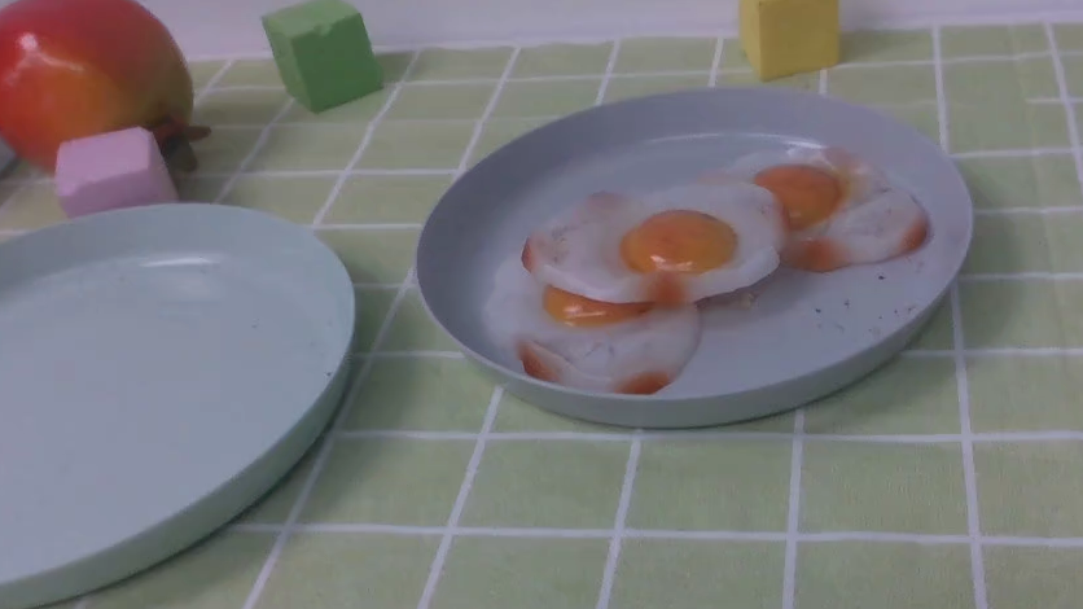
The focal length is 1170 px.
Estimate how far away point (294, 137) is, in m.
0.511
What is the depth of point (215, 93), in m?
0.549
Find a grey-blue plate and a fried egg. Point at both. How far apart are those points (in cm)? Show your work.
Grey-blue plate: pixel (790, 345), depth ≈ 36.9 cm
Fried egg: pixel (670, 248), depth ≈ 38.1 cm
Gap across the image ≈ 5.0 cm
Depth gap = 38.1 - 36.9 = 1.2 cm
Straight-line distance = √(gap across the image² + depth gap²) = √(5.0² + 1.2²) = 5.1 cm
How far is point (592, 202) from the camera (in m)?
0.408
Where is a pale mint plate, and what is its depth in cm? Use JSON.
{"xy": [88, 386], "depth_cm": 39.0}
